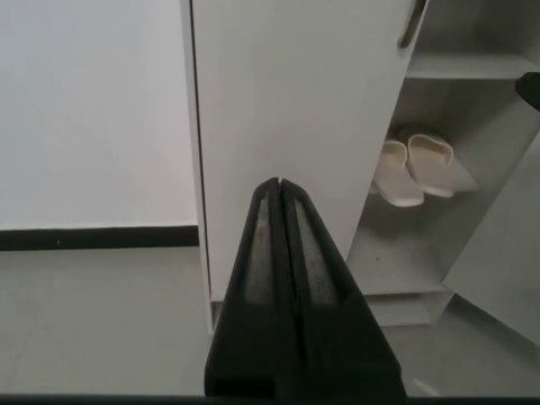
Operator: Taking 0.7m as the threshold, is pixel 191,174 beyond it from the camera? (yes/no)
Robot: Yes.
